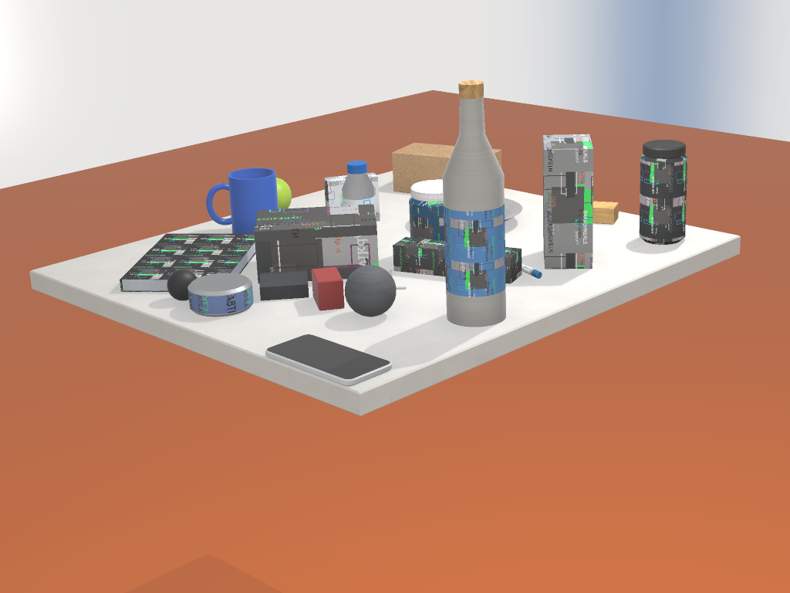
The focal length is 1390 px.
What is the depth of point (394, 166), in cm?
237.4
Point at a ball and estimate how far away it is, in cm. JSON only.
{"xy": [370, 290], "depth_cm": 175.6}
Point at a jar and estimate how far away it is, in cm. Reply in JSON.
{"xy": [663, 191], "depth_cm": 200.6}
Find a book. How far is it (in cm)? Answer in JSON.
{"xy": [189, 257], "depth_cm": 201.0}
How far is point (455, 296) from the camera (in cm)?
174.1
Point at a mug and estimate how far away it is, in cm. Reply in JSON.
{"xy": [246, 197], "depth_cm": 212.5}
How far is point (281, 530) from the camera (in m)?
3.214
